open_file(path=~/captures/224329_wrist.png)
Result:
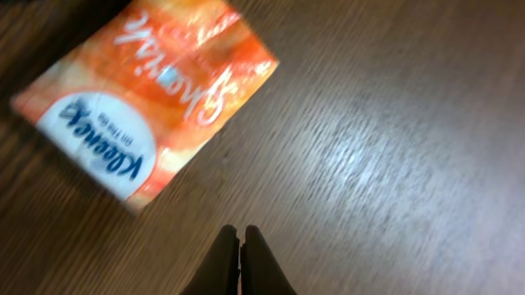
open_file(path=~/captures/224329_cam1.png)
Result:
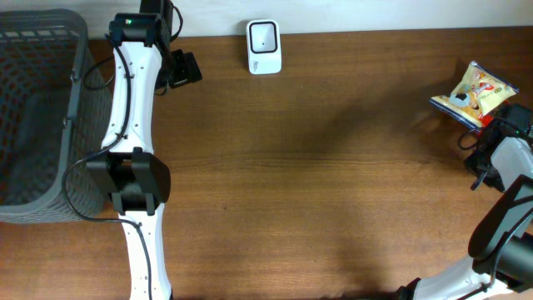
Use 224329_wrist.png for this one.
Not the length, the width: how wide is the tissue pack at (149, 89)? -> My estimate is 5.0 centimeters.
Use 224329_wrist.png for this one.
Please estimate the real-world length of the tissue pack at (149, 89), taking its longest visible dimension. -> Roughly 7.3 centimeters at its longest.
